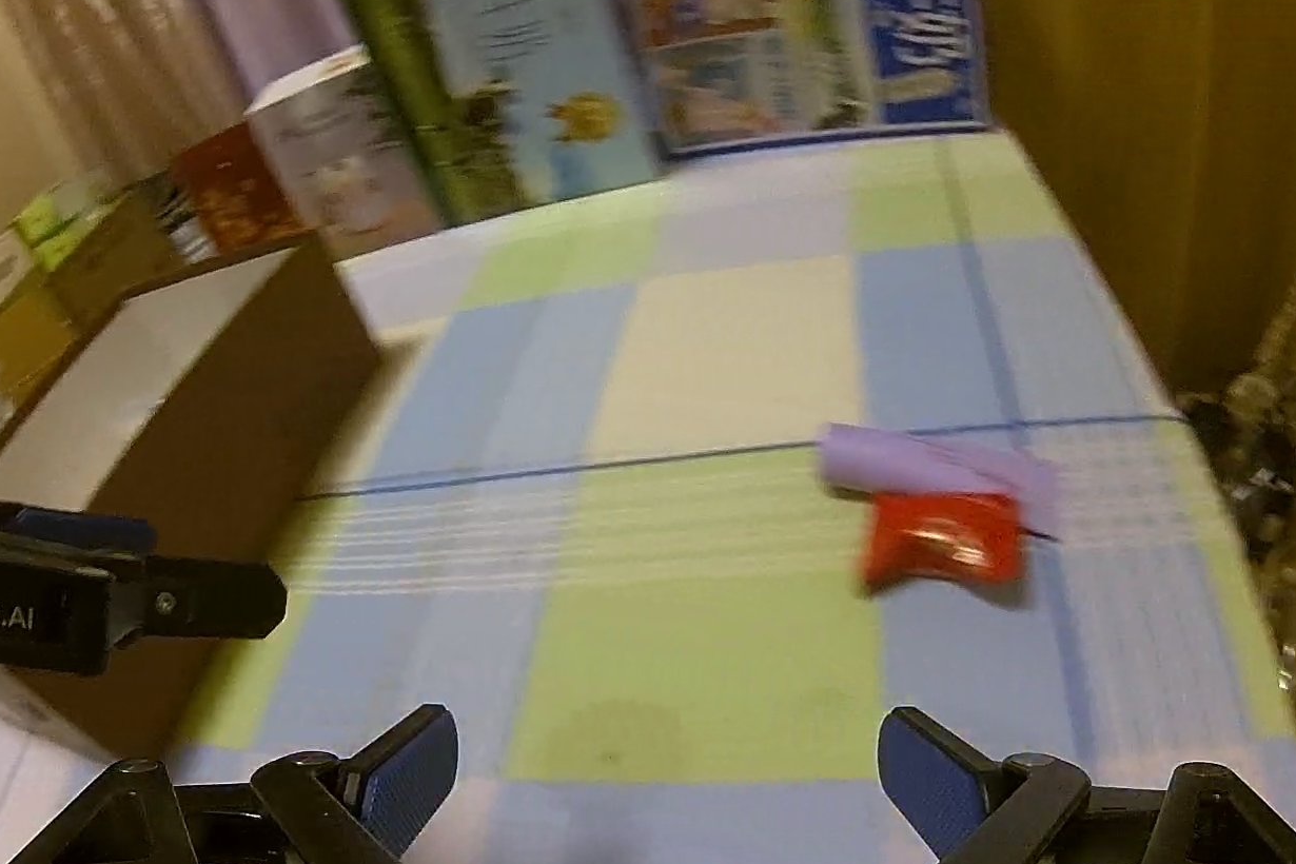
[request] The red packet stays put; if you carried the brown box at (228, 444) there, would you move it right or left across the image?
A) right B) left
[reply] A
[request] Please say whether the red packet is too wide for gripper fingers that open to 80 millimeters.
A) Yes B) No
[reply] B
